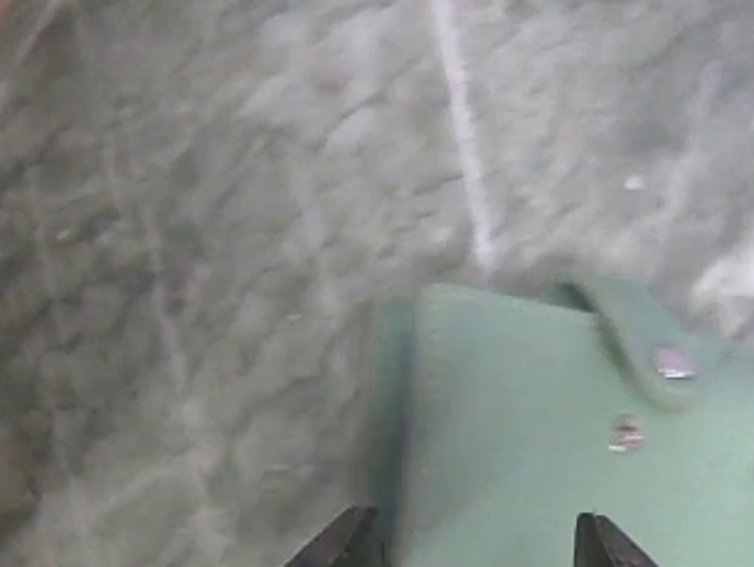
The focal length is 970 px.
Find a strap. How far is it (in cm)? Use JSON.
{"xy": [664, 353], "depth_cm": 21.3}
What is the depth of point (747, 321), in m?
0.269
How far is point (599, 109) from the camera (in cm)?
24.4
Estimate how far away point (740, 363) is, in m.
0.239
